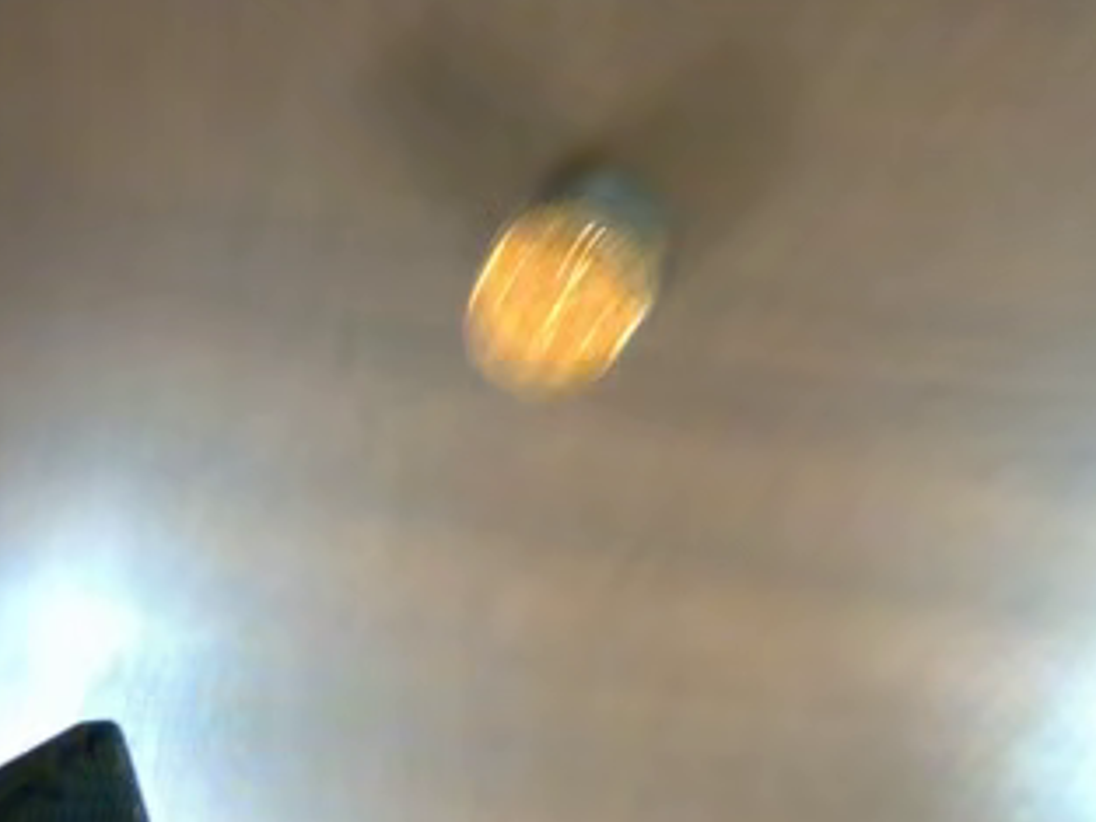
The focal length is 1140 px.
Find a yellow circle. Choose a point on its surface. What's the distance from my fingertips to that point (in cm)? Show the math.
Where the fingertips would meet: pixel (693, 778), depth ~ 9.5 cm
Yellow circle: pixel (572, 274), depth ~ 26.5 cm
Forward = object depth - fingertip depth = 26.5 - 9.5 = 17.0 cm
Right of the fingertips ~ -3.0 cm
Down from the fingertips ~ -5.7 cm
Total distance = sqrt(forward**2 + right**2 + down**2) = sqrt(17.0**2 + (-3.0)**2 + (-5.7)**2) = 18.2 cm
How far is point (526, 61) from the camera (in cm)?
30.8
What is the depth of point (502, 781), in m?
0.375
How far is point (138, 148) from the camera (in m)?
0.321
